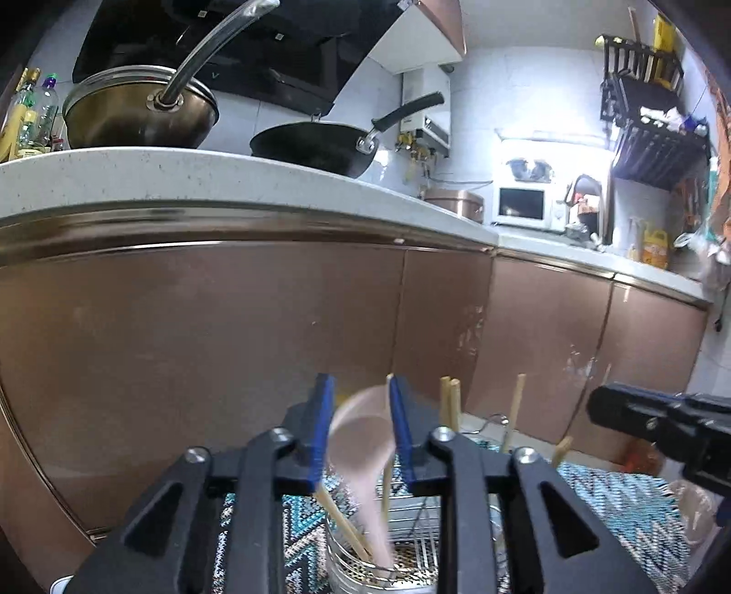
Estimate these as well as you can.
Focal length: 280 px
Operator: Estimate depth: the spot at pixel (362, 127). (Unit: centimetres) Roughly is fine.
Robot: Looking through the camera, the spot at pixel (362, 127) is about 106cm away.
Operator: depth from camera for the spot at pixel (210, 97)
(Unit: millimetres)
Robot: The range from the camera to the spot at pixel (210, 97) is 316mm.
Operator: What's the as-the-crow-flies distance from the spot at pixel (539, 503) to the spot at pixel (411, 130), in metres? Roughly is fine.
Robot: The straight-line distance between the spot at pixel (539, 503) and the spot at pixel (411, 130) is 1.46m.
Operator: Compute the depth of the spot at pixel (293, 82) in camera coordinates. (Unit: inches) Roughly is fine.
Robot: The estimated depth of the spot at pixel (293, 82) from the camera is 26in.
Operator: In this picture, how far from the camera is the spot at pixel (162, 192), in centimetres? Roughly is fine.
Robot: The spot at pixel (162, 192) sits 17cm from the camera.
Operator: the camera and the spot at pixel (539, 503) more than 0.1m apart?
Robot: no
